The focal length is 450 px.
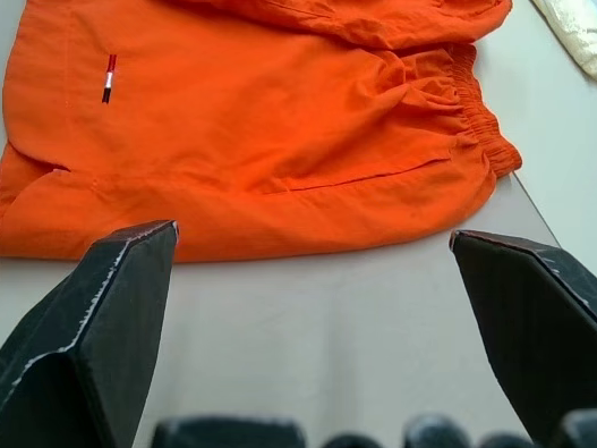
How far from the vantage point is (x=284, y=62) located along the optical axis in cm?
29.5

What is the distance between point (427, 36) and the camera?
0.34m

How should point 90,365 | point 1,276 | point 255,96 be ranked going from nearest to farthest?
point 90,365 → point 1,276 → point 255,96

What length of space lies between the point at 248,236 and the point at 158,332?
0.436ft

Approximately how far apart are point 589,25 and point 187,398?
0.51 metres

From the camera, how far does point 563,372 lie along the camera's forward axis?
0.220ft

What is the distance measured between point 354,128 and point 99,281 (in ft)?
0.77

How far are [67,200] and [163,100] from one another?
3.20 inches

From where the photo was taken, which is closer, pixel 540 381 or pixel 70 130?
pixel 540 381

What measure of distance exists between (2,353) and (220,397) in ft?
0.48

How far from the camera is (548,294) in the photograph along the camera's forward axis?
0.227 feet

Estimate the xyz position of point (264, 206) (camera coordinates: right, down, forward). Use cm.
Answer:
(-1.7, -0.9, 22.8)

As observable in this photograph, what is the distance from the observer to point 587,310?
6.3 cm

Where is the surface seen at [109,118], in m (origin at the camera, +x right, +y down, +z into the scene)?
(-0.097, -0.054, 0.225)

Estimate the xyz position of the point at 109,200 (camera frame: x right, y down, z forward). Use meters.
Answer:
(-0.086, -0.011, 0.202)

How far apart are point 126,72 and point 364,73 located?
0.16m

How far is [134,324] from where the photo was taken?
0.236ft

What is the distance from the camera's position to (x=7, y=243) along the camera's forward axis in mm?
178

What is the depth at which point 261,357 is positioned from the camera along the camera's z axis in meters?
0.21

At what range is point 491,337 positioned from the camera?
0.286 ft

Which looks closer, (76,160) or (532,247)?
(532,247)

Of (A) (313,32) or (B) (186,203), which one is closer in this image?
(B) (186,203)

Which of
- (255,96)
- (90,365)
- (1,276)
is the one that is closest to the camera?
(90,365)
